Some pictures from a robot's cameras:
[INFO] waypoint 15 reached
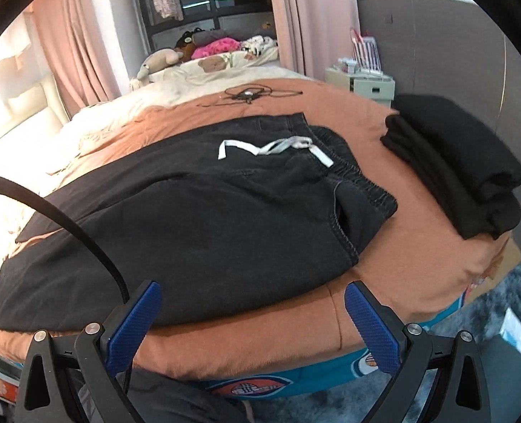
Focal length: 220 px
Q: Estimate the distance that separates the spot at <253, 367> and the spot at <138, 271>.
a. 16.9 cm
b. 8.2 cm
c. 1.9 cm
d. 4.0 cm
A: a. 16.9 cm
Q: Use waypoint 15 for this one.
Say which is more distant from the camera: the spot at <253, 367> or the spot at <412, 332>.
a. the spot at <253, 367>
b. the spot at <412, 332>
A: a. the spot at <253, 367>
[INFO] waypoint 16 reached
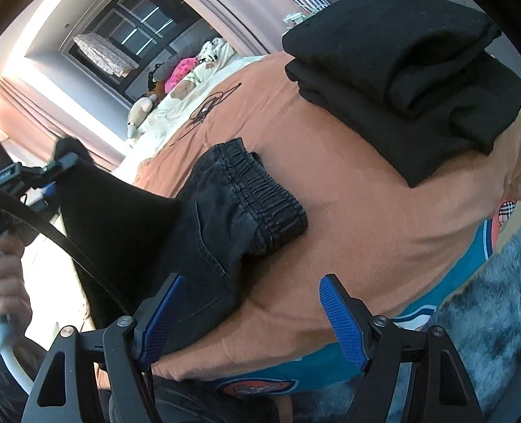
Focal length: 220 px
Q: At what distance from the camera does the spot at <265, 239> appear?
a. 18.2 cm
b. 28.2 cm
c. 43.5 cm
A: a. 18.2 cm
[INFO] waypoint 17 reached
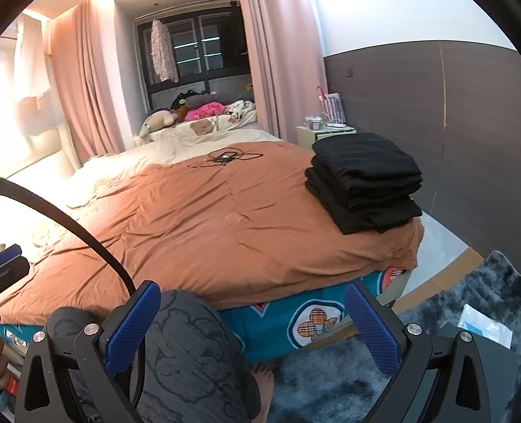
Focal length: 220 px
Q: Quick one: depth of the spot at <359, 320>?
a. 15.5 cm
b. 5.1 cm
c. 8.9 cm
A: c. 8.9 cm
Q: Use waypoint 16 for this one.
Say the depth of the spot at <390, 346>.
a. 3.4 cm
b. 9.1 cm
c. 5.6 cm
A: c. 5.6 cm
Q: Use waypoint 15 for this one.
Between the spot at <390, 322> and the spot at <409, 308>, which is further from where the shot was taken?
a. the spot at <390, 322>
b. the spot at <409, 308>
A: b. the spot at <409, 308>
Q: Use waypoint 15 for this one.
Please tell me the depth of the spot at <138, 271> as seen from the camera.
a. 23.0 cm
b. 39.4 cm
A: a. 23.0 cm
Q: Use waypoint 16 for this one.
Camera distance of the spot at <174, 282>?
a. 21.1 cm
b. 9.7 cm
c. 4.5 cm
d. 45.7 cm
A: b. 9.7 cm
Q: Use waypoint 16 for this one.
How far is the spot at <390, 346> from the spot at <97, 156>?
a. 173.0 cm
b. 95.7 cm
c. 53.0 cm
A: a. 173.0 cm
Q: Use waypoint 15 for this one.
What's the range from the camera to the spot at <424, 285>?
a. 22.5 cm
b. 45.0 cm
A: a. 22.5 cm
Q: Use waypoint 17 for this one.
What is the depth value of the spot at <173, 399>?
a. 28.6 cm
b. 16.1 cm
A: b. 16.1 cm
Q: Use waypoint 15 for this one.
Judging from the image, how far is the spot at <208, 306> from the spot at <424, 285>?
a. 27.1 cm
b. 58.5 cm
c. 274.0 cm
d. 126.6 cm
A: a. 27.1 cm
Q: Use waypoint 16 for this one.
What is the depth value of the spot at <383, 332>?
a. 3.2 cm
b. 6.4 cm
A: b. 6.4 cm
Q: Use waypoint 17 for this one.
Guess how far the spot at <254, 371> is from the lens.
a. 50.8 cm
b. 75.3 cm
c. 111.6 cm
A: a. 50.8 cm
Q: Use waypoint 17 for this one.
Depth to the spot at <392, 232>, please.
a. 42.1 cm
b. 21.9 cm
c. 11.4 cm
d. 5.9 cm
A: a. 42.1 cm
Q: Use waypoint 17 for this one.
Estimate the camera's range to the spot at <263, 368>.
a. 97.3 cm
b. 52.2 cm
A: b. 52.2 cm
